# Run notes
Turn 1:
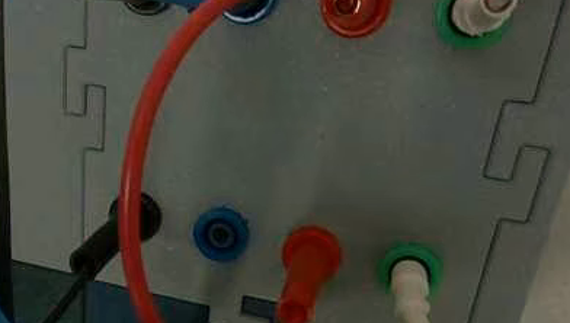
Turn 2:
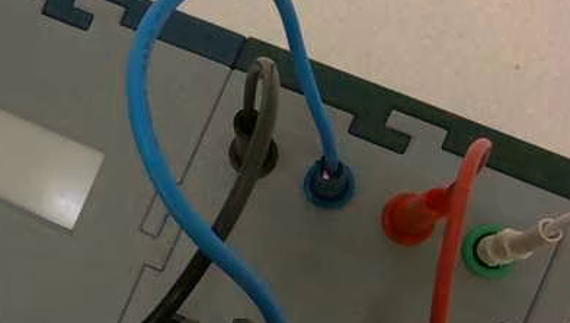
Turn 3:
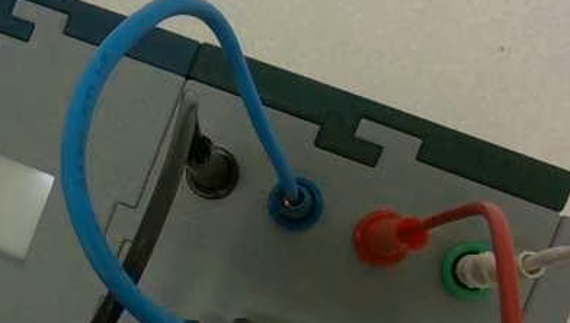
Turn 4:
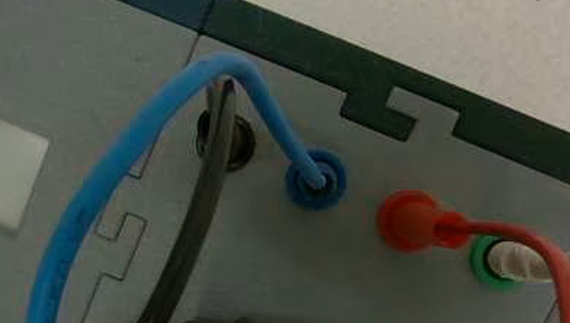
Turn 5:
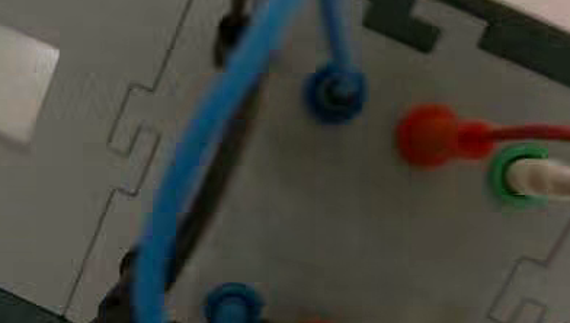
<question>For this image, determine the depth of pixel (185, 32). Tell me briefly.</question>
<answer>The camera is 14.6 centimeters from pixel (185, 32).</answer>
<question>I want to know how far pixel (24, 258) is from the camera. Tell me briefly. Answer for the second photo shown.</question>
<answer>Depth: 17.3 centimeters.</answer>
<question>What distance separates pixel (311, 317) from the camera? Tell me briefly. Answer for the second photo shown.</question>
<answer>Estimated at 17.0 centimeters.</answer>
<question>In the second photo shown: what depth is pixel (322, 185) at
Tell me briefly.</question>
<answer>It's about 17.4 centimeters away.</answer>
